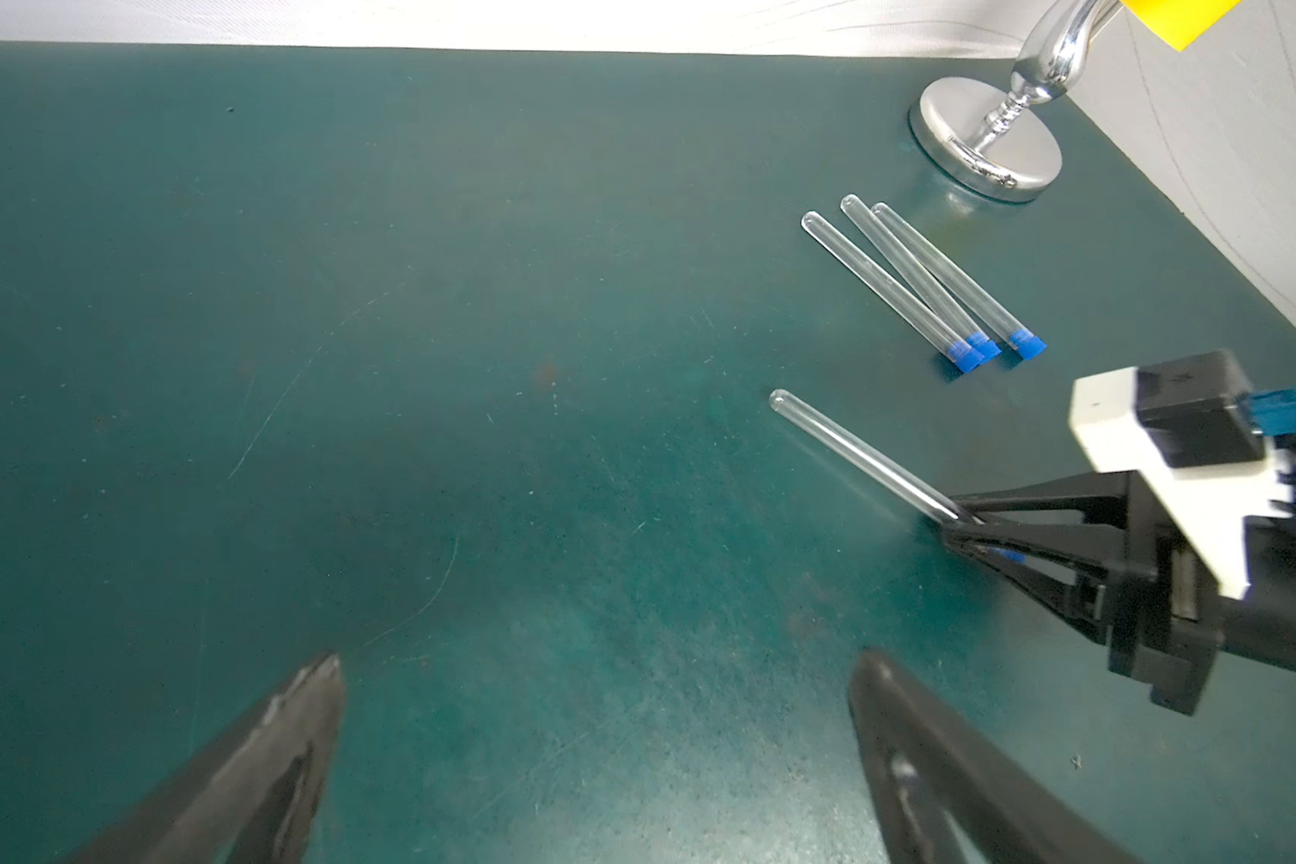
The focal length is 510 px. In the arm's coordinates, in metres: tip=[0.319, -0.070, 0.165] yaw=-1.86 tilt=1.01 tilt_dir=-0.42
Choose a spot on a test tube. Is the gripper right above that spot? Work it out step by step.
Test tube: pixel (914, 311)
Where the gripper would land: (523, 697)
Gap right in the image ~ 0.281 m
Gap up in the image ~ 0.242 m
Image right, in the arm's axes = (cos(yaw), sin(yaw)) = (cos(-1.86), sin(-1.86)) = (-0.285, -0.958)
Image up, in the arm's axes = (-sin(yaw), cos(yaw)) = (0.958, -0.285)
Move = gap right * image right + gap up * image up = 0.281 * (-0.285, -0.958) + 0.242 * (0.958, -0.285) = (0.152, -0.338) m
New position = tip + move = (0.319, -0.070) + (0.152, -0.338) = (0.471, -0.408) m
Distance to move = sqrt(0.152**2 + (-0.338)**2) = 0.371 m
Lined up (within 0.02 m)? 0.371 >= 0.02, so no
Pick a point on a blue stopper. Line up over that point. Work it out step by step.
Blue stopper: pixel (1030, 346)
Where the gripper would land: (523, 697)
Gap right in the image ~ 0.364 m
Gap up in the image ~ 0.216 m
Image right, in the arm's axes = (cos(yaw), sin(yaw)) = (cos(-1.86), sin(-1.86)) = (-0.285, -0.958)
Image up, in the arm's axes = (-sin(yaw), cos(yaw)) = (0.958, -0.285)
Move = gap right * image right + gap up * image up = 0.364 * (-0.285, -0.958) + 0.216 * (0.958, -0.285) = (0.103, -0.410) m
New position = tip + move = (0.319, -0.070) + (0.103, -0.410) = (0.422, -0.480) m
Distance to move = sqrt(0.103**2 + (-0.410)**2) = 0.423 m
Lined up before moving (within 0.02 m)? 0.423 >= 0.02, so no
